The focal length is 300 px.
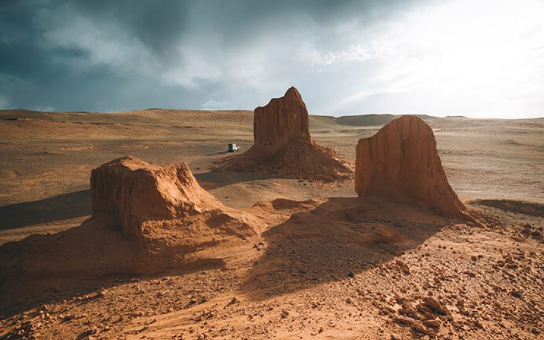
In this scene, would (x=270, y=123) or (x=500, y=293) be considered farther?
(x=270, y=123)

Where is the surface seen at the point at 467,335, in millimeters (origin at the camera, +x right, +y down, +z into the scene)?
(2588, 2189, 4058)

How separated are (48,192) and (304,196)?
504 inches

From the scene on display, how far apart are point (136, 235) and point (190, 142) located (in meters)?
32.9

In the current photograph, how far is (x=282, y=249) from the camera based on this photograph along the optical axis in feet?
21.0

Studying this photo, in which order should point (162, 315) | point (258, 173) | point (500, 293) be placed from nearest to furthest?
point (162, 315), point (500, 293), point (258, 173)

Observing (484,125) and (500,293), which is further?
(484,125)

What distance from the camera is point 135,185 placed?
21.0ft

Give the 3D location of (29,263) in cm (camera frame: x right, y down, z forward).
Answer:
(-453, 174, 565)

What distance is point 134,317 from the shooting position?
4375mm

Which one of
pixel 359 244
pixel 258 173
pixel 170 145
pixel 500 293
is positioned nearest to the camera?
pixel 500 293

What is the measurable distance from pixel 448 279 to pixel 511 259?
7.40ft

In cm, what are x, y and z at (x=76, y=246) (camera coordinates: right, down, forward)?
(-385, 150, 595)

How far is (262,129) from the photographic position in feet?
70.7

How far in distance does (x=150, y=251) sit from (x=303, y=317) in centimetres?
319

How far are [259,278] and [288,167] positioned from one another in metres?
14.3

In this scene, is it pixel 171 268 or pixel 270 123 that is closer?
pixel 171 268

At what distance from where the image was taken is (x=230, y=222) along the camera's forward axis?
6980 mm

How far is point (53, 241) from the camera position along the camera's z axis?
6.02m

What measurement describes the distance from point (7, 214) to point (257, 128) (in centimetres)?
1455

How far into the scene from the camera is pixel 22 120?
38286 millimetres

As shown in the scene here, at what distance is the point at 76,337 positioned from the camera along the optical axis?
13.1ft

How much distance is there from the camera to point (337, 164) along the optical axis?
20198mm
